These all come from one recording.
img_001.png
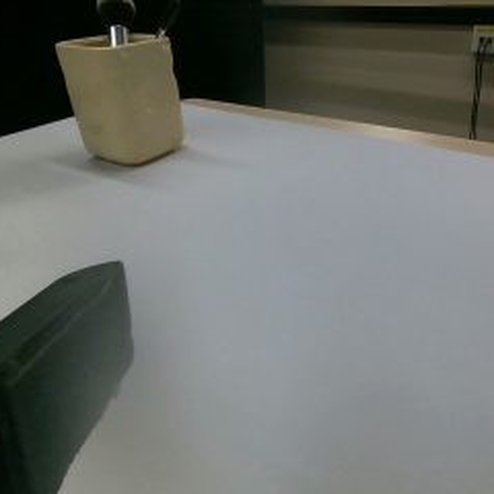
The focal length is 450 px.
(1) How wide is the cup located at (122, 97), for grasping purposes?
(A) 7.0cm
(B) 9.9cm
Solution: (B)
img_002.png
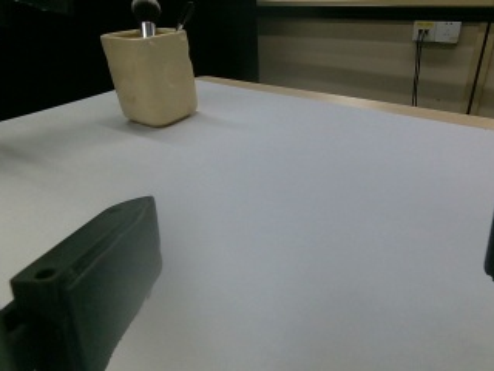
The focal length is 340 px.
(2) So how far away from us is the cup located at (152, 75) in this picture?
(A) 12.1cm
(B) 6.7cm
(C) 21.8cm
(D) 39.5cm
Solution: (D)
